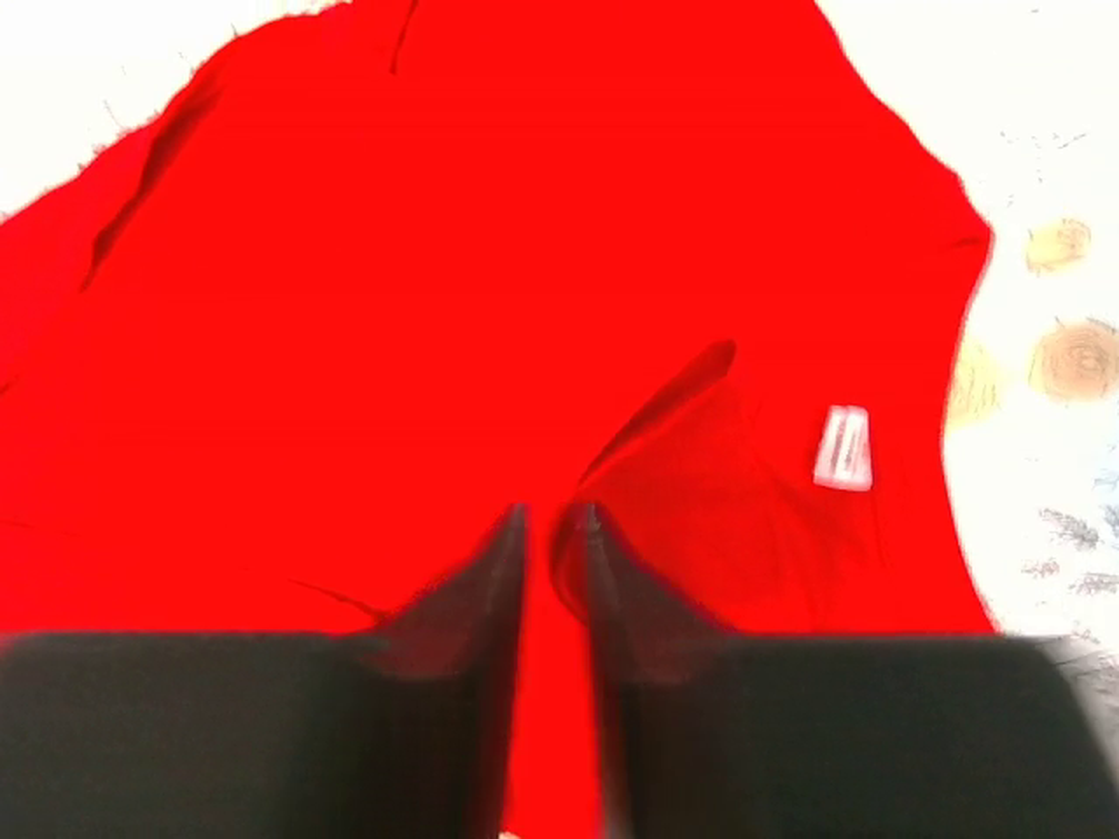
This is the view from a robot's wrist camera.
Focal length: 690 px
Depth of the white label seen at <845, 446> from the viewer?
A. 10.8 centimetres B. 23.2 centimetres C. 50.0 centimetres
B.
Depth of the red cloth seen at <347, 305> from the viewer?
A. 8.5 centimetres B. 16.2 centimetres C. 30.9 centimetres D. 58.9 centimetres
C.
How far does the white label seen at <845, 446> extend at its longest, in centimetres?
2.8 centimetres
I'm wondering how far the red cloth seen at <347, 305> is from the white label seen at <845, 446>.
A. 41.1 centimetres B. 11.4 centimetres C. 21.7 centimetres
C.
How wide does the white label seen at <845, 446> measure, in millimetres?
17 millimetres
